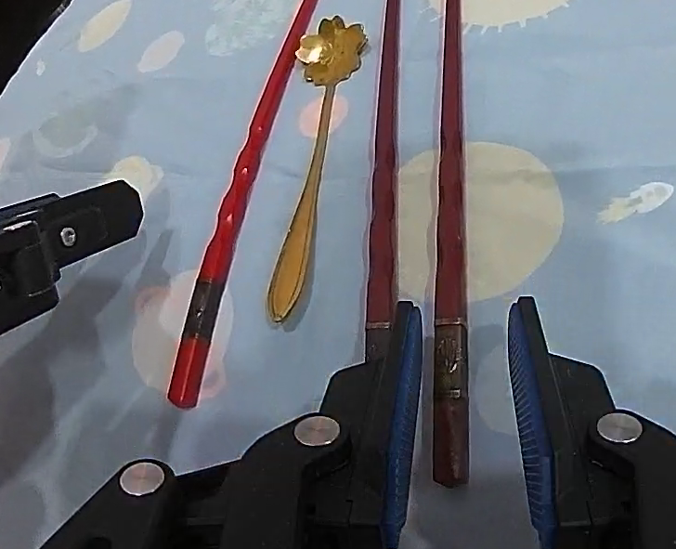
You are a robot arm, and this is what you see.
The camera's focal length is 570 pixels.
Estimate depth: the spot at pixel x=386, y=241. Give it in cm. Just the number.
15.7
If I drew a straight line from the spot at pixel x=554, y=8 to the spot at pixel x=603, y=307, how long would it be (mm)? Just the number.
111
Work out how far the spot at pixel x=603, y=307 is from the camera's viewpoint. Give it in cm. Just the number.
12.5
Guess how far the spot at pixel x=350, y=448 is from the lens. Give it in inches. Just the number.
3.3
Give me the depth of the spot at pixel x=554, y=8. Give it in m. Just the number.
0.172
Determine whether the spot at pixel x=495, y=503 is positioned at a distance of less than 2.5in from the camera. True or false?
false
